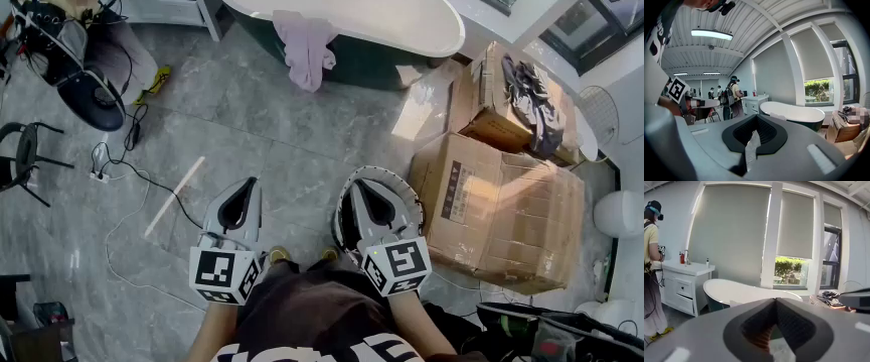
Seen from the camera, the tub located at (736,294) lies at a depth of 4.8ft.
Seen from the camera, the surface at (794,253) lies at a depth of 5.2ft.
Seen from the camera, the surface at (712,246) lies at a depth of 5.3ft.
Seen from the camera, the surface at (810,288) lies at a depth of 5.4ft.
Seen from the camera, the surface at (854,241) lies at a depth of 4.2ft.
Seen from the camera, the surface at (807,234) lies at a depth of 4.9ft.
